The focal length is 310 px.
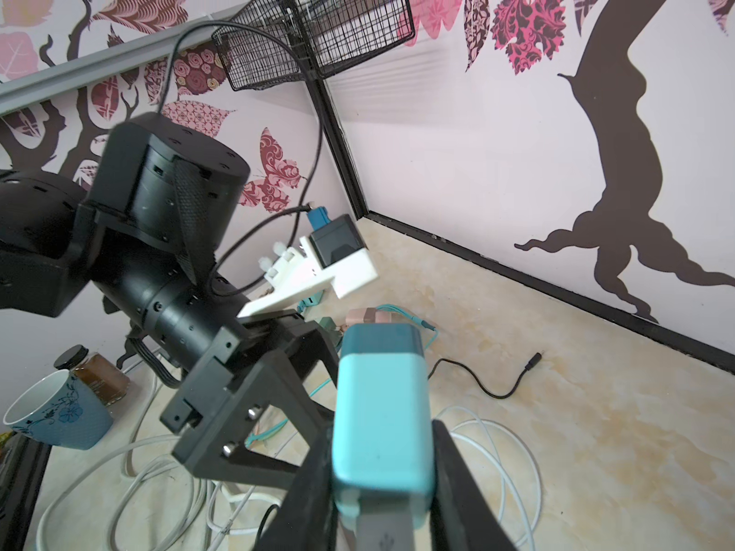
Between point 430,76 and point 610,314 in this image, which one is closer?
point 610,314

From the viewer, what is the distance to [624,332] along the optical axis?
1.156 ft

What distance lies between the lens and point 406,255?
61.3 cm

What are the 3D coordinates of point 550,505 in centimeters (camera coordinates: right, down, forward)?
(15.9, 18.6, 26.8)

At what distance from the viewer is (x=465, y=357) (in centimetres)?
40.2

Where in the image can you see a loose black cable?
(483, 382)

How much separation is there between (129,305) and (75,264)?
0.035m

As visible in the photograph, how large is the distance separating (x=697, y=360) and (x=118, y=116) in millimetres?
881

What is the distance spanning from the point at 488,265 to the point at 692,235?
0.856 ft

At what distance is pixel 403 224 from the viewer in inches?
29.04

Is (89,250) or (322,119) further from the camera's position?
(322,119)

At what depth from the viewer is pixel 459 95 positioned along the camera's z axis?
1.422ft

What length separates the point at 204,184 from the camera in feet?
0.597

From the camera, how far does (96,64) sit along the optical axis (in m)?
0.494

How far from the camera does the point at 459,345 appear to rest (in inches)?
16.43

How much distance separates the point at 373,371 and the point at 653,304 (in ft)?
1.437

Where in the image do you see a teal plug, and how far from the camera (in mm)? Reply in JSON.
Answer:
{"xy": [382, 405], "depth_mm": 84}

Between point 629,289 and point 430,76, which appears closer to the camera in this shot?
point 629,289

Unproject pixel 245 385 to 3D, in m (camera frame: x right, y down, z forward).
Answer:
(-0.061, 0.051, 0.162)
